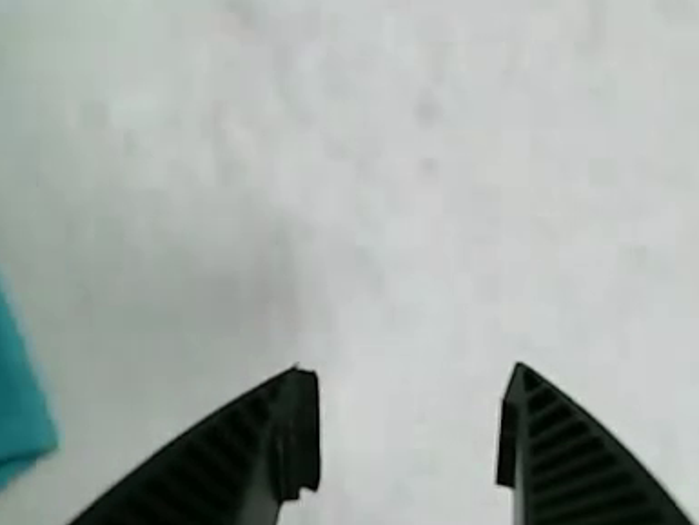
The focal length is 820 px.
Query: How far is the spot at [456, 97] away from the spot at [280, 326]? (Unit: cm)
Result: 6.6 centimeters
Query: Quick one: the spot at [106, 407] or the spot at [456, 97], which is farther out from the camera?
Result: the spot at [106, 407]
Query: how far away is the spot at [42, 82] from the spot at [106, 407]
(Unit: cm)
Result: 8.2 centimeters
Query: Not the pixel distance, the real one: how far is the spot at [678, 429] from the spot at [344, 469]? (Unit: cm)
Result: 7.5 centimeters
Query: How far is the spot at [42, 82] from me, looking through this camera? (Unit: cm)
Result: 20.1 centimeters
Query: is the spot at [405, 380] further away than 13 centimeters from cam
Write 1 for yes and 0 for no.
Result: 1
Query: What's the distance to the spot at [678, 429] from the camera position? (Unit: cm)
Result: 17.5 centimeters
